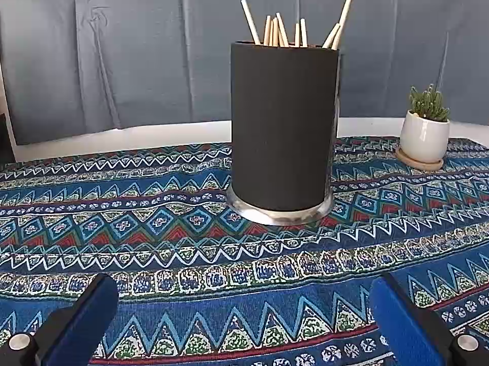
How far does the dark cylindrical holder at (284, 90) lie from the point of view of this shot (centimetres)? Looks like 24.5 centimeters.
Can I get the width of the dark cylindrical holder at (284, 90) (centimetres)? The dark cylindrical holder at (284, 90): about 9.6 centimeters.
